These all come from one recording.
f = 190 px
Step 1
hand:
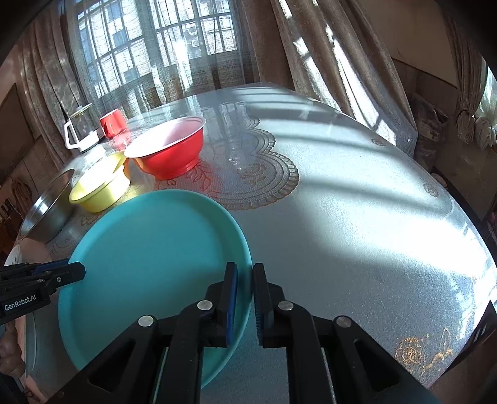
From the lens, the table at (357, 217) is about 5.9 in away.
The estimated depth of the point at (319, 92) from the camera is 26.8 in.
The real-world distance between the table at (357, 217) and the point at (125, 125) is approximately 28.1 in.
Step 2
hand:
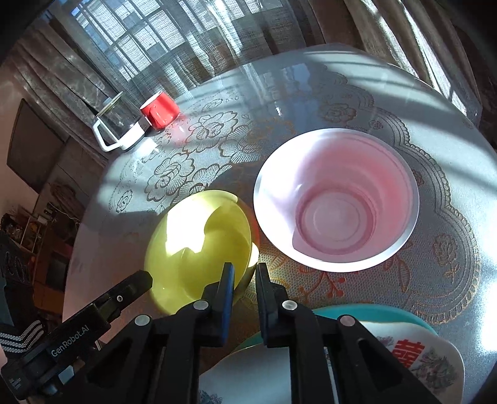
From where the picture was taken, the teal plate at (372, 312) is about 3.7 in away.
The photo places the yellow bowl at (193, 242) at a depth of 7.4 in.
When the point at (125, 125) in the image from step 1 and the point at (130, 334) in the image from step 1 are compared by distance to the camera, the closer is the point at (130, 334) in the image from step 1.
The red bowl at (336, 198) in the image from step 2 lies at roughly 6.4 in from the camera.
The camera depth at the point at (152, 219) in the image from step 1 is 7.0 in.
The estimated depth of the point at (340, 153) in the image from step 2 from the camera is 5.3 in.
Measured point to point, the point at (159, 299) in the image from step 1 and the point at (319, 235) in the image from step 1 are 5.3 in apart.
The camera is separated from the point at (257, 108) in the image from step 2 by 11.7 in.
